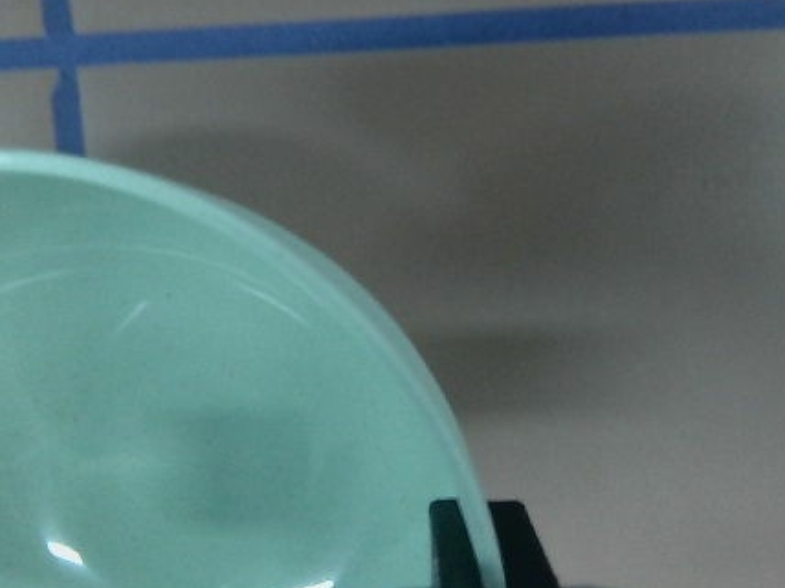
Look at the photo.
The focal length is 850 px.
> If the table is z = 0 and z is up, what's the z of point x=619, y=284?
approximately 0.0 inches
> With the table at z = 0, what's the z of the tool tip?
approximately 4.4 inches
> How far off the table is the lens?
approximately 10.4 inches
